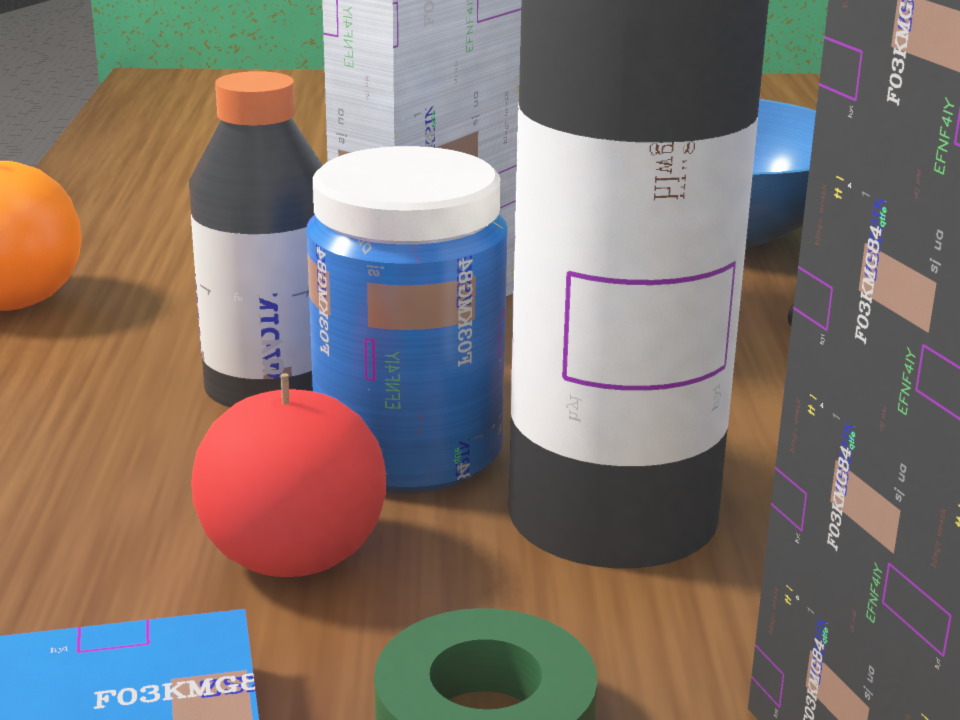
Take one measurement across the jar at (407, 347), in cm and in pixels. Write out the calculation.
True size ≈ 12.7 cm
Edge pixels: (407, 146), (407, 492)
Size in pixels = 492 - 146 = 346 px
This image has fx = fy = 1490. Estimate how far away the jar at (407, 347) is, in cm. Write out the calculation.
Depth = focal length * true size / size in pixels = 1490 * 12.7 / 346 = 54.7 cm
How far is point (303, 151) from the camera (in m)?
0.579
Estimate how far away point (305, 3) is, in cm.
107.3
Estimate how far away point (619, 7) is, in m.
0.426
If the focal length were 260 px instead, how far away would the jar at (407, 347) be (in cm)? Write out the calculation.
Depth = focal length * true size / size in pixels = 260 * 12.7 / 346 = 9.5 cm
